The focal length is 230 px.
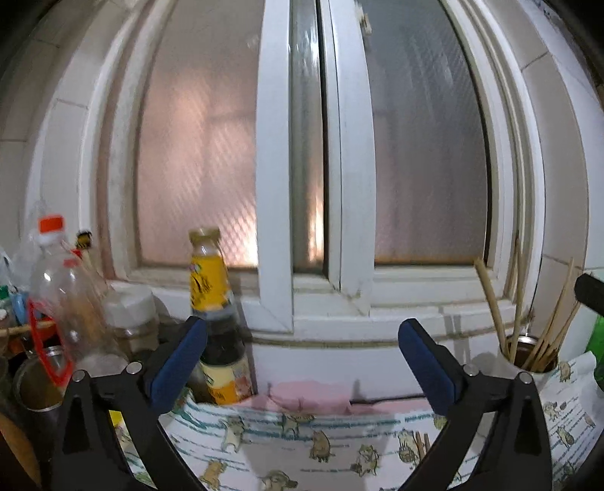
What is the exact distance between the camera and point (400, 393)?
267 mm

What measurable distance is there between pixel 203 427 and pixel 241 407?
5.7cm

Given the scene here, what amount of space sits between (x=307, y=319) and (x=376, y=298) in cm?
11.2

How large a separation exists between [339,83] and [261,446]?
442 millimetres

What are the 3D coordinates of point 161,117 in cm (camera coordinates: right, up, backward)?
(-22.9, 22.2, -28.3)

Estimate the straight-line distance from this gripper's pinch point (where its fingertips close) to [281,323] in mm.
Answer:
155

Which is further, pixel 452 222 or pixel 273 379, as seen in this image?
pixel 452 222

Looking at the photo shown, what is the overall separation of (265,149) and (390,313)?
0.257 m

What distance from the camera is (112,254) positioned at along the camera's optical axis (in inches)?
12.51

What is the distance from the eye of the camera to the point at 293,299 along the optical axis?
28.8cm

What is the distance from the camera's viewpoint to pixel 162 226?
322 mm

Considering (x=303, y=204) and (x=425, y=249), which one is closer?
(x=303, y=204)

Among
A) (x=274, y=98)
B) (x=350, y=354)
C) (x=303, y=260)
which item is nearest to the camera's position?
(x=274, y=98)

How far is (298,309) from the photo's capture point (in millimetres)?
290

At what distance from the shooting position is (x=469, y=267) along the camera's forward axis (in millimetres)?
313

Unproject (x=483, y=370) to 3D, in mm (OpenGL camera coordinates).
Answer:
(295, -190, -250)

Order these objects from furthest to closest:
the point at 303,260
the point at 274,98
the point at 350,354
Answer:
the point at 303,260
the point at 350,354
the point at 274,98

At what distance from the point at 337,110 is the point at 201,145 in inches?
7.61

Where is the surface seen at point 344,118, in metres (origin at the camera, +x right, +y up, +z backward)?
(0.052, 0.159, -0.239)

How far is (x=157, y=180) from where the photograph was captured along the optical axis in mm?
306

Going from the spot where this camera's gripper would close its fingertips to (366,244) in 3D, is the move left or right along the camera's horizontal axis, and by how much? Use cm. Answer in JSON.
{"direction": "right", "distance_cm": 7.8}

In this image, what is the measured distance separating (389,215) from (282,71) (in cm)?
24.8

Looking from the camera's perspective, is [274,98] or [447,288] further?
[447,288]

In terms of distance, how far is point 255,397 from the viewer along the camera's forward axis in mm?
237

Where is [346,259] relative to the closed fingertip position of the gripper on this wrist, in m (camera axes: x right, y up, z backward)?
(0.055, 0.027, -0.143)

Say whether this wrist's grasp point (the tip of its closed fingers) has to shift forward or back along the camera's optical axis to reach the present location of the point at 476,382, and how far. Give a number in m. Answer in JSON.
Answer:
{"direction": "back", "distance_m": 0.078}

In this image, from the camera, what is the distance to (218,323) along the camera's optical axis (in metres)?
0.216
